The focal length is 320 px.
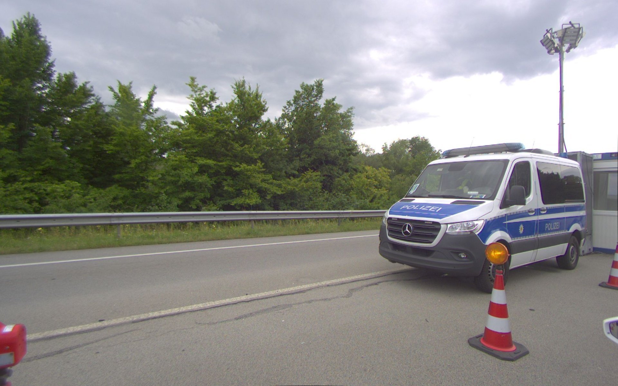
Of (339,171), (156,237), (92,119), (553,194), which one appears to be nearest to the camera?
(553,194)

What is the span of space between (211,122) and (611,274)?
1475 cm

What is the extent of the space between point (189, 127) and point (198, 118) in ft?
5.88

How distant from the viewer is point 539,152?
643 cm

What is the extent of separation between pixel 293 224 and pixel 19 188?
33.7ft

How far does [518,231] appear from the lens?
539 centimetres

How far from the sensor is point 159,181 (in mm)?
14276

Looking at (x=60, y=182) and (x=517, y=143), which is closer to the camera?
(x=517, y=143)

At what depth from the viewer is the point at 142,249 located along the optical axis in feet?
24.5

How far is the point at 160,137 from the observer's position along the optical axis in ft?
51.9

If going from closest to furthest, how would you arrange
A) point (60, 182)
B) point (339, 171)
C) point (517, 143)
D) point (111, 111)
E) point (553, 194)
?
point (517, 143) → point (553, 194) → point (60, 182) → point (111, 111) → point (339, 171)

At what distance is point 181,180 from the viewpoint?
14.4 metres

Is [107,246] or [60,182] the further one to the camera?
[60,182]

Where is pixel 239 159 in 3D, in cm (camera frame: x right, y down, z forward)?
(-379, -182, 1676)

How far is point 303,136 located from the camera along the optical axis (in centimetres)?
2244

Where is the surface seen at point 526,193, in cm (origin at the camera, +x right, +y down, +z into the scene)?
(384, -3, 565)

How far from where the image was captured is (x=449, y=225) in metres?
4.97

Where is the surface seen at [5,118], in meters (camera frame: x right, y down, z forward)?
(-12.53, -3.03, 12.97)

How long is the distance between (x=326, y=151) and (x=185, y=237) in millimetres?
13297

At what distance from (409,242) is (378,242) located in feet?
2.32

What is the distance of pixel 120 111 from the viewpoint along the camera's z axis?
1438cm

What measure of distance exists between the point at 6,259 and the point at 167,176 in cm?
775
